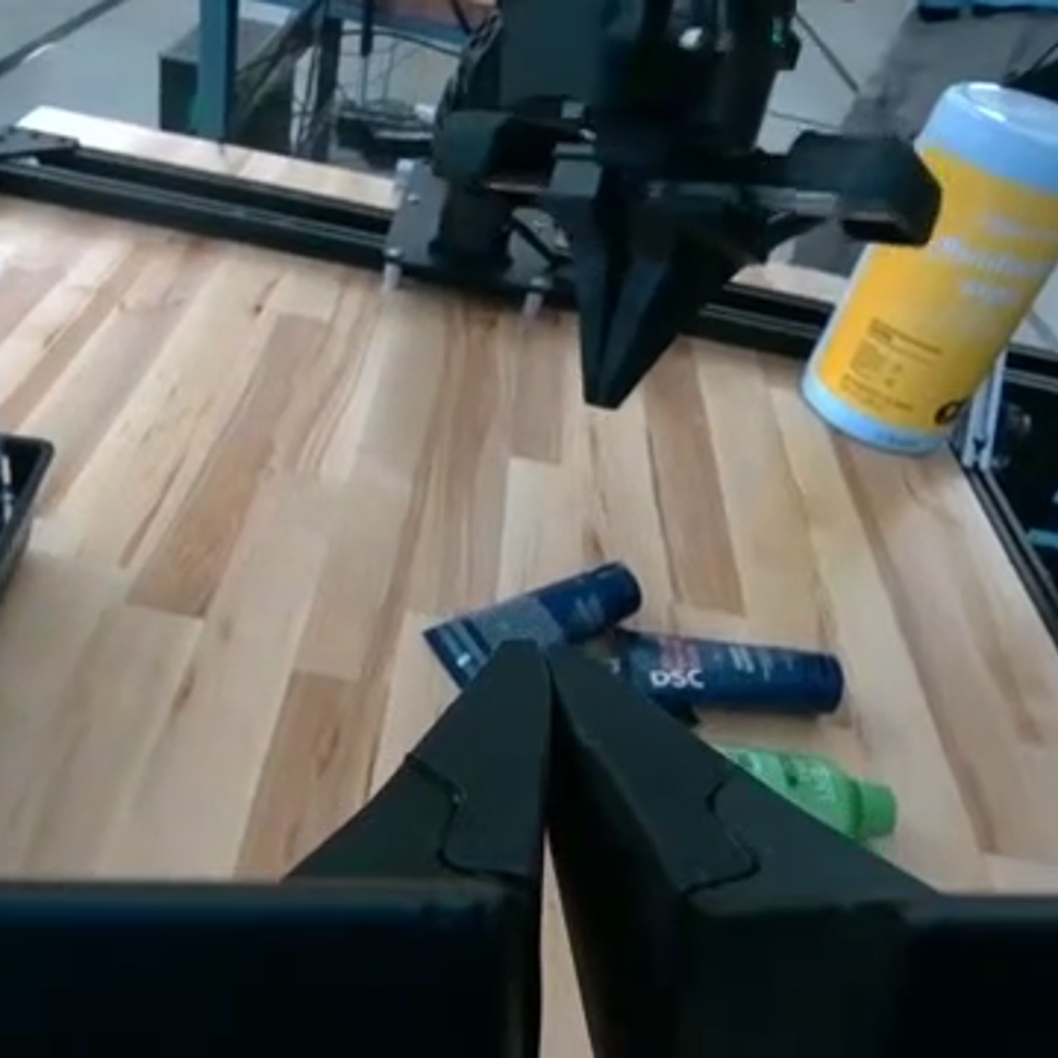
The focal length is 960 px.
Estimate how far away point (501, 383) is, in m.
0.65
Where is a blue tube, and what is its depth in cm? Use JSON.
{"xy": [583, 603], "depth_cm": 45.6}
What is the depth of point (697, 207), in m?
0.33
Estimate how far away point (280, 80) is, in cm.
245.5
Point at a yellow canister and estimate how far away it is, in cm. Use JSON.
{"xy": [1021, 157], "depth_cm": 54.4}
